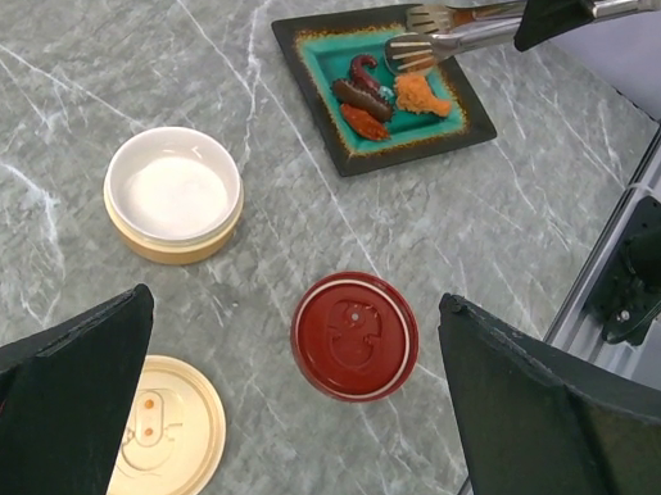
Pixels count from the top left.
### Which lies at the greater depth: the plate at pixel column 316, row 92 or the spot at pixel column 367, row 344?
The farther one is the plate at pixel column 316, row 92.

### Give me the range from the camera to the spot at pixel column 496, row 251.
That's 54.7 centimetres.

### Estimate how far from the lens the spot at pixel column 439, row 130 is.
Maybe 57.0 centimetres.

### Estimate the distance from the camera to the spot at pixel column 322, row 367.
Roughly 43.9 centimetres.

### What is the depth value of the spot at pixel column 163, row 239?
Approximately 39.5 centimetres.

### In this picture, how far from the camera is the spot at pixel column 365, row 134?
That's 53.9 centimetres.

### is the spot at pixel column 467, row 354 closer than 5 centimetres to the camera
Reply YES or NO.
NO

